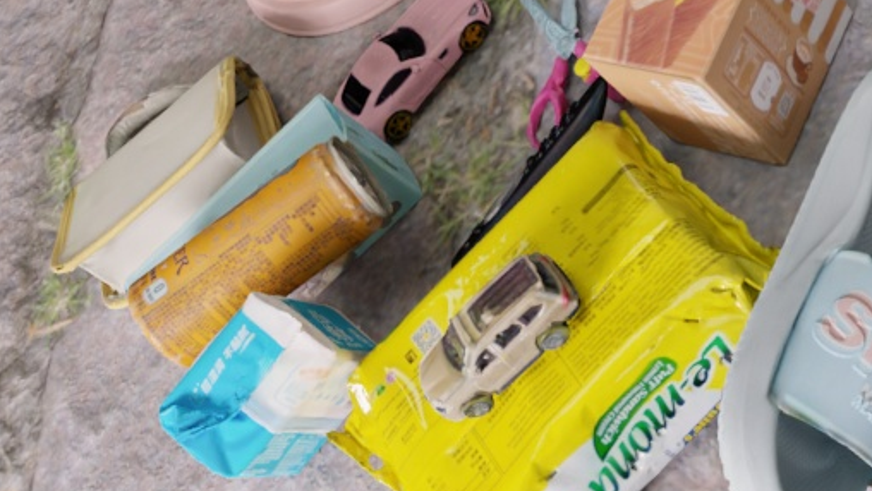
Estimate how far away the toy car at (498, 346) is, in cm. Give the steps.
Opposite edges: (428, 403), (566, 275)
Real span parallel to the image plane ≈ 8.9 cm
Span in pixels = sqrt((566 - 428)^2 + (403 - 275)^2) = 188 px
Focal length ≈ 1580 px
Distance from the camera = focal length * real span / span in pixels = 1580 * 8.9 / 188 = 74.8 cm
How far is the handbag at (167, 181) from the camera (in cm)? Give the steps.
Opposite edges: (246, 62), (57, 273)
Real span parallel to the image plane ≈ 19.0 cm
Span in pixels = sqrt((246 - 57)^2 + (273 - 62)^2) = 283 px
Distance from the camera = focal length * real span / span in pixels = 1580 * 19.0 / 283 = 106.1 cm
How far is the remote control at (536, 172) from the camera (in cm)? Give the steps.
Opposite edges: (611, 90), (454, 255)
Real span parallel to the image plane ≈ 12.4 cm
Span in pixels = sqrt((611 - 454)^2 + (255 - 90)^2) = 228 px
Distance from the camera = focal length * real span / span in pixels = 1580 * 12.4 / 228 = 85.9 cm
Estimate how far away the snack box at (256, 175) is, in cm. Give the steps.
Opposite edges: (130, 288), (330, 100)
Real span parallel to the image plane ≈ 16.3 cm
Span in pixels = sqrt((330 - 130)^2 + (288 - 100)^2) = 274 px
Distance from the camera = focal length * real span / span in pixels = 1580 * 16.3 / 274 = 94.0 cm
